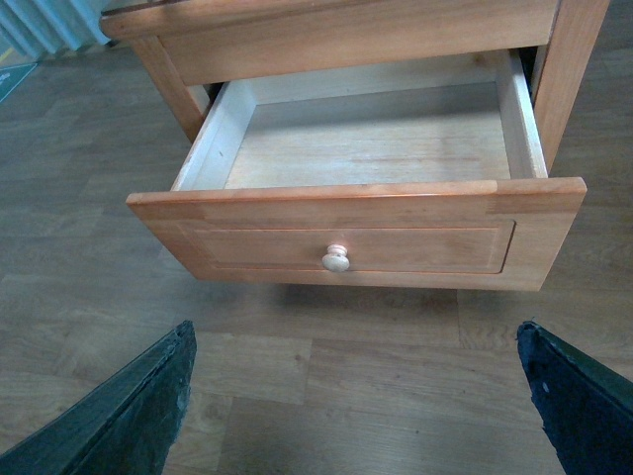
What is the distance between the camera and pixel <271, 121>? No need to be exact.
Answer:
556 millimeters
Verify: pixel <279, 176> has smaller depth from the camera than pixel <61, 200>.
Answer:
Yes
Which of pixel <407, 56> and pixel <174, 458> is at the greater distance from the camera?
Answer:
Pixel <174, 458>
